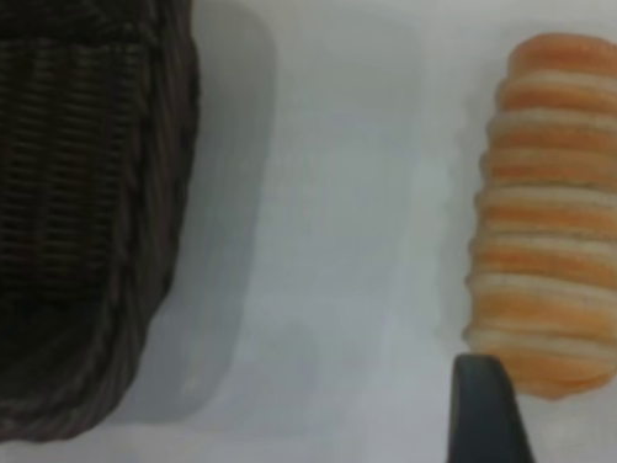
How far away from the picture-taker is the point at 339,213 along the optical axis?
1.097ft

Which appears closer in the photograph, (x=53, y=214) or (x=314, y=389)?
(x=314, y=389)

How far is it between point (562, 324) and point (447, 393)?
0.06m

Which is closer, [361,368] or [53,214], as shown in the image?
[361,368]

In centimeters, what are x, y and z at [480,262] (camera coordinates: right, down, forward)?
(6.6, 1.2, 28.7)

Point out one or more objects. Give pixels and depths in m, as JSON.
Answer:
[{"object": "bread", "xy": [562, 211], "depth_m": 0.276}, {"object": "basket", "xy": [59, 168], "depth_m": 0.360}]

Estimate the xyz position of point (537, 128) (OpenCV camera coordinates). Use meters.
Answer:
(0.088, -0.040, 0.286)

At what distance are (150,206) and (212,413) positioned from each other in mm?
106

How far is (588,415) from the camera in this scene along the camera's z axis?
0.976 ft

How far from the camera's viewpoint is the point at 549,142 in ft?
0.93

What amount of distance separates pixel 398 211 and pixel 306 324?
6.4 cm

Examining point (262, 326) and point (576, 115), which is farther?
point (262, 326)

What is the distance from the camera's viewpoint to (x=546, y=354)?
0.882 feet

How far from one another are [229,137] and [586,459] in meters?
0.21

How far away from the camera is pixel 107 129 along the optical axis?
0.36 metres

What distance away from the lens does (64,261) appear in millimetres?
350

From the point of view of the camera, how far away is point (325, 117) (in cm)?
34.5

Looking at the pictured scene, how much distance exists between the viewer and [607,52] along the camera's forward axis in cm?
29.1
